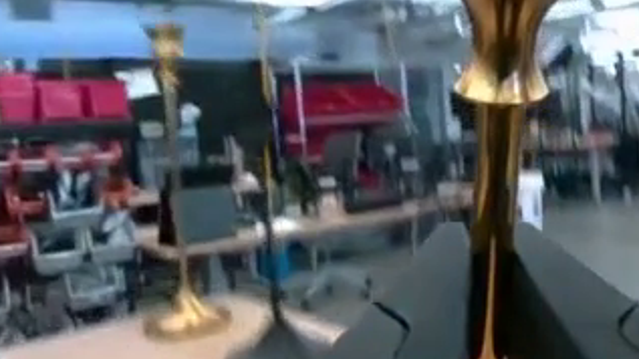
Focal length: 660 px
the spot at pixel (79, 126) distance from the spot at pixel (396, 168) (feet): 5
the spot at pixel (95, 180) distance from the spot at pixel (69, 87) (feet): 1
the spot at pixel (101, 69) distance from the spot at pixel (246, 238) (feet): 9
nearer to lens (the spot at pixel (101, 69) / the spot at pixel (246, 238)): spot at pixel (246, 238)
distance camera to the spot at pixel (396, 168) (feet): 10
foreground pick, the spot at pixel (69, 87) vs the spot at pixel (83, 343): spot at pixel (83, 343)
viewer distance to the spot at pixel (79, 126) (feet): 7
the spot at pixel (95, 180) observed depth (feet): 7
